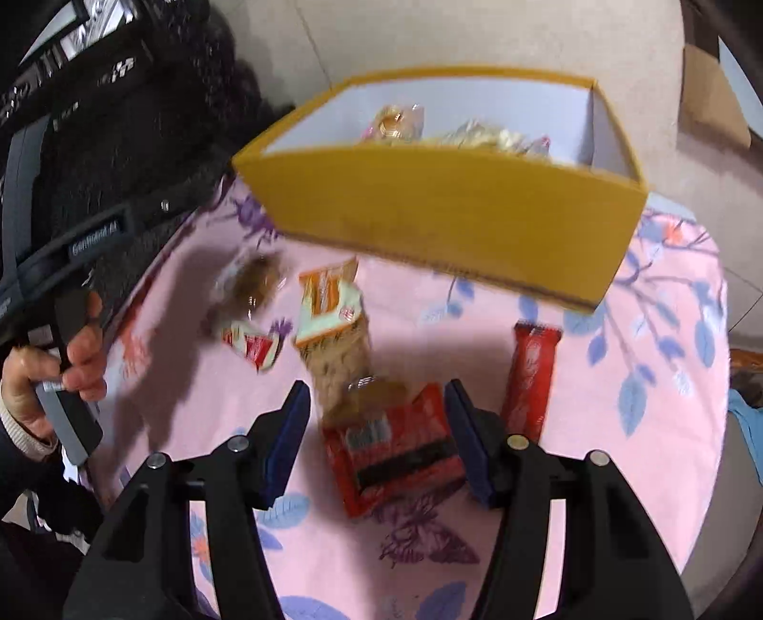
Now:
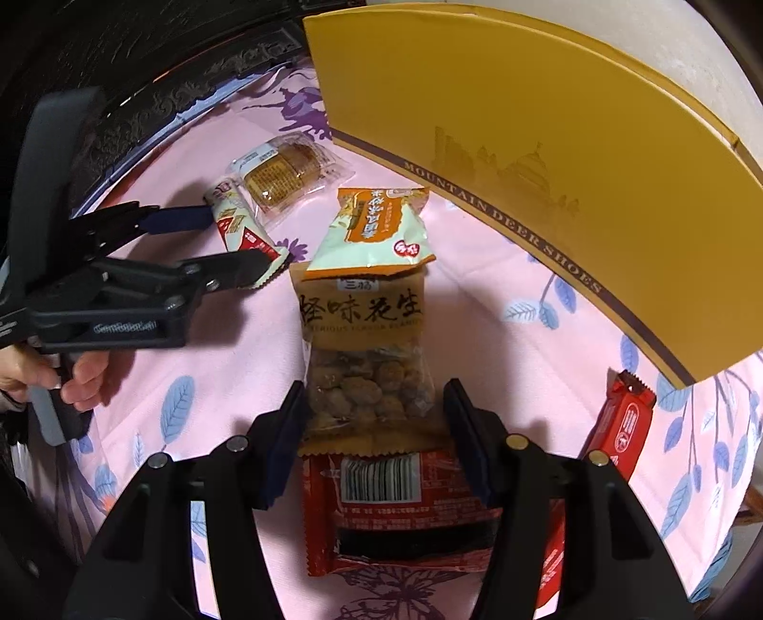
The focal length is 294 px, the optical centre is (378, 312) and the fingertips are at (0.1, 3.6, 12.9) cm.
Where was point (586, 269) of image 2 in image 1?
[469, 269]
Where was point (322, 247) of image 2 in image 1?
[300, 323]
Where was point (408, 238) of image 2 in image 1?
[347, 304]
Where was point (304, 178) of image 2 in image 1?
[270, 282]
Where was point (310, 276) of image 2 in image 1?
[299, 344]
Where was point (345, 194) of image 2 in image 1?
[303, 279]
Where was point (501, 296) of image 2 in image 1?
[418, 310]
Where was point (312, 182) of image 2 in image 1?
[277, 283]
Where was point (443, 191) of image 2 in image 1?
[365, 254]
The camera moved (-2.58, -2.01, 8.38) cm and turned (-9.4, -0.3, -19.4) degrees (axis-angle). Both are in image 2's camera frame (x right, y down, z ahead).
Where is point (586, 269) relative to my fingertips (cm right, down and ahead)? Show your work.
Same point in image 1: (469, 269)
Lens distortion: too large to triangulate
Estimated depth ~ 12.3 cm
Right of the camera ~ 10.8 cm
Down from the camera ~ -2.2 cm
From the fingertips = (right, down, depth) - fingertips = (10.8, -2.2, 12.3) - (0.1, 3.6, 12.9) = (10.7, -5.8, -0.6) cm
Between the fingers? no
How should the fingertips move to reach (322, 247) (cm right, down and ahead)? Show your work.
Same point in image 1: (300, 323)
Lens distortion: too large to triangulate
Estimated depth ~ 13.9 cm
Right of the camera ~ -2.8 cm
Down from the camera ~ -3.2 cm
From the fingertips = (right, down, depth) - fingertips = (-2.8, -3.2, 13.9) - (0.1, 3.6, 12.9) = (-2.9, -6.8, 1.0) cm
Between the fingers? no
